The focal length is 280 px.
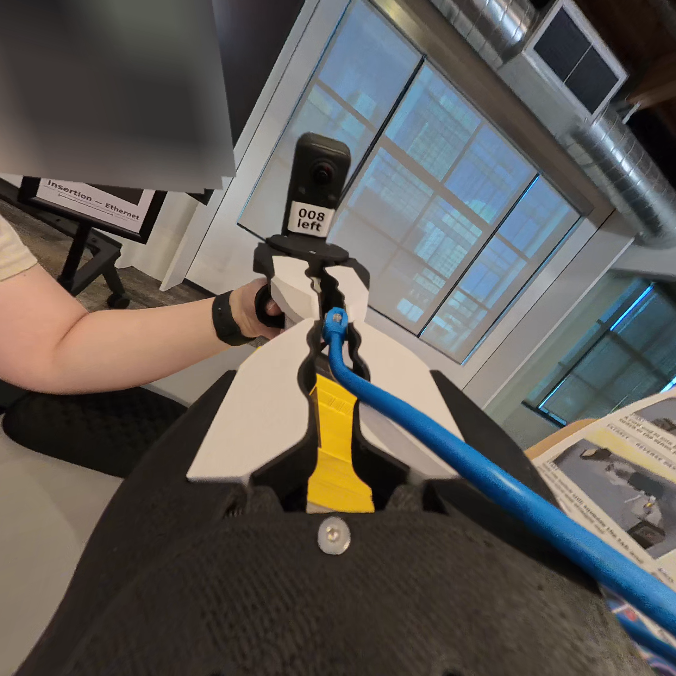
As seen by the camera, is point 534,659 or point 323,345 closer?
point 534,659

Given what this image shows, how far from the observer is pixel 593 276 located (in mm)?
2817

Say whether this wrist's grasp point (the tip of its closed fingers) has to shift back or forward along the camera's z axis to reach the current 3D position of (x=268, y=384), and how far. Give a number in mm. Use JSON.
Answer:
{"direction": "back", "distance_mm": 56}

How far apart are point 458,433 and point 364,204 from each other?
299.4 centimetres

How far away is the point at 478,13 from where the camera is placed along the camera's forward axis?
1.75 metres

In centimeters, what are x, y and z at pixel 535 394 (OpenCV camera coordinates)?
(268.1, 76.6, 384.7)

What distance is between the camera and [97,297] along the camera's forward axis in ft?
5.78

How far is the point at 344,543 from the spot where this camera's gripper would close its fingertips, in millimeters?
104

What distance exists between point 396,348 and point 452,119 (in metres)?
3.35

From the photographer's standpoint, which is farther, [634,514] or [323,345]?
[634,514]

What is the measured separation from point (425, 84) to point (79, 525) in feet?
11.14

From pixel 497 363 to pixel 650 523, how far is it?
11.071 feet

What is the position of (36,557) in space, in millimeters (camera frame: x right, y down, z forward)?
(-238, 173, 223)

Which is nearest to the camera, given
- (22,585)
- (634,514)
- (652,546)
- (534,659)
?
(534,659)

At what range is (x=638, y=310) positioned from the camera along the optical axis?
3542mm

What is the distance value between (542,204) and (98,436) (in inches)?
152.13

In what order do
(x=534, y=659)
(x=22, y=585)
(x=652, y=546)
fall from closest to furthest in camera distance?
(x=534, y=659)
(x=22, y=585)
(x=652, y=546)

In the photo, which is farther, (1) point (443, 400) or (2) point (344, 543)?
(1) point (443, 400)

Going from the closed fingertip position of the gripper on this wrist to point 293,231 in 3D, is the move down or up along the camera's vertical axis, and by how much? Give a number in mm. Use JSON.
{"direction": "up", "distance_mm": 95}

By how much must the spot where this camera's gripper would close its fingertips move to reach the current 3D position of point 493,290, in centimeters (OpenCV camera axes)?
(177.4, -53.3, 309.0)

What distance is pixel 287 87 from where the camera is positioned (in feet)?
7.60

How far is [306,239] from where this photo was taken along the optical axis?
0.885 ft

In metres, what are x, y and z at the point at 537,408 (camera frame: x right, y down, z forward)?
(2.752, 0.968, 3.907)

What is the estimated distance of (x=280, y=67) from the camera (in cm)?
222.2

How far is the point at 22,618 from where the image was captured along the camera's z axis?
0.20 m

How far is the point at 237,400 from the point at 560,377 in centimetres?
480.4

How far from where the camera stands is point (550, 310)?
3.04 m
